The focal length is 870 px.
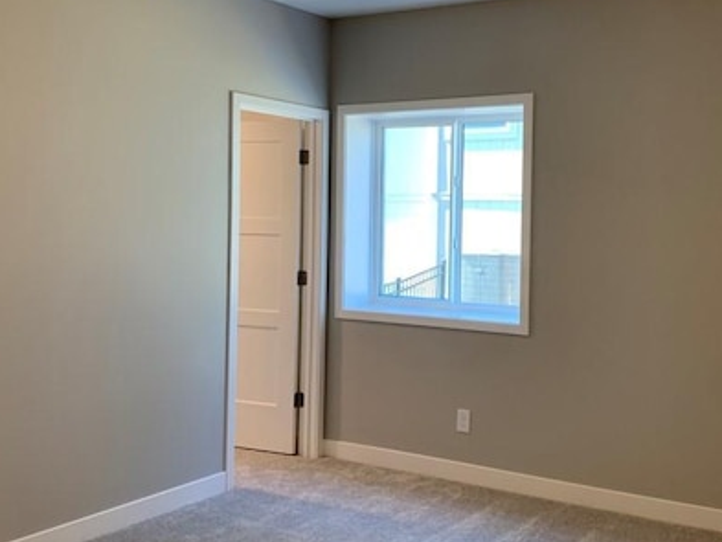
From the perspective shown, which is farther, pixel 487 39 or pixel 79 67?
pixel 487 39

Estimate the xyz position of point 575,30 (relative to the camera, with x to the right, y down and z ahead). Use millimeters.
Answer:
(1026, -1151, 4082)

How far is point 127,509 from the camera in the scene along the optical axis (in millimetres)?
3958

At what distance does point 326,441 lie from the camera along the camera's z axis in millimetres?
5027

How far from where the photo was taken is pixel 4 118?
339cm

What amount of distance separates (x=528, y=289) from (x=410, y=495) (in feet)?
3.82

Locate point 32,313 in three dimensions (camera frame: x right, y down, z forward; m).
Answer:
(-1.27, 0.16, 3.53)

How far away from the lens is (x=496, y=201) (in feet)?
15.0

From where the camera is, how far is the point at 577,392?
4158 millimetres

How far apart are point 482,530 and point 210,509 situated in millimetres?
1270

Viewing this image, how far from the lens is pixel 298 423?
5030 millimetres

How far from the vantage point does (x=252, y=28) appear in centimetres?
441

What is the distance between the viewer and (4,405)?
3467 millimetres

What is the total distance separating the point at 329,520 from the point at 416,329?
1161 millimetres

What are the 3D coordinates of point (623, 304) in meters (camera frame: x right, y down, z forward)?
(1.23, 0.15, 4.00)

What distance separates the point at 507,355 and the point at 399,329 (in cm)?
66

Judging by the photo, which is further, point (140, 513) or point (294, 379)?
point (294, 379)

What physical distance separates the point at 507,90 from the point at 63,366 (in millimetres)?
2409

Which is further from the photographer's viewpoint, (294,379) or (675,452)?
(294,379)

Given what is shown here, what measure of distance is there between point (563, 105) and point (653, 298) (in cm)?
102

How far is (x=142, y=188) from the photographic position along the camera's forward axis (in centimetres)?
392
